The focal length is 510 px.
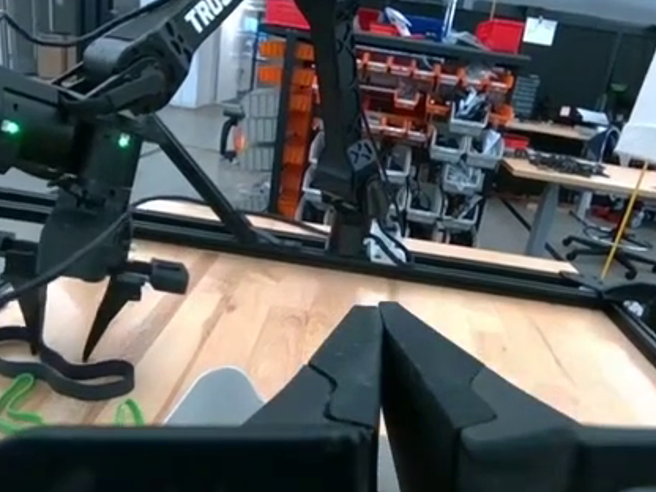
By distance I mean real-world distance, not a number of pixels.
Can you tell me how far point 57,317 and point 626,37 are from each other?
405.2 cm

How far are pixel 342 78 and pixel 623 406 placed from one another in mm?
448

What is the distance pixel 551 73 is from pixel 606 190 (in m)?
1.722

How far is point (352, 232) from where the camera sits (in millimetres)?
692

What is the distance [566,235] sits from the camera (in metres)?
3.371

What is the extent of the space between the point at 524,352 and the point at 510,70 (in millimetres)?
1757

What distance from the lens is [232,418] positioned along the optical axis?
1.095 ft

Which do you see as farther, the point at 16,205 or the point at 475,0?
the point at 475,0

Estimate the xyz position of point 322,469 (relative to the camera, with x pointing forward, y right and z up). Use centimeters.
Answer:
(3.4, 0.0, -1.5)

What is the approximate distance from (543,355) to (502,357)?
0.050 m

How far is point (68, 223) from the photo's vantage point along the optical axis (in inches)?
14.50

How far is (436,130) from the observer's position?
6.817ft

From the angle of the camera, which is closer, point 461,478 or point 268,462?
point 268,462

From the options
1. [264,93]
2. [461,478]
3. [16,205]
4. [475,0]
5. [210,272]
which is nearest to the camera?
[461,478]

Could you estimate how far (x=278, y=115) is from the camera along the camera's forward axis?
7.996 feet

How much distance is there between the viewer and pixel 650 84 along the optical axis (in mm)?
247

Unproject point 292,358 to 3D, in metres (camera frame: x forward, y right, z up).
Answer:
(0.489, -0.034, -0.108)

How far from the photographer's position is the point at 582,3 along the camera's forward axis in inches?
154.02

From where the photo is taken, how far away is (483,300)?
0.669 meters

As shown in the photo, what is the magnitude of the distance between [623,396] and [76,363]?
515mm

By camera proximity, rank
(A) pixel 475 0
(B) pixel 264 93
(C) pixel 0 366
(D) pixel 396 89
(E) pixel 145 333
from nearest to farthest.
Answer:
(C) pixel 0 366 → (E) pixel 145 333 → (D) pixel 396 89 → (B) pixel 264 93 → (A) pixel 475 0

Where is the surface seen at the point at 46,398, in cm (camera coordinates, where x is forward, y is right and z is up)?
(39.2, -21.8, -11.7)

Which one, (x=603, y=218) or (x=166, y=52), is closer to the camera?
(x=166, y=52)
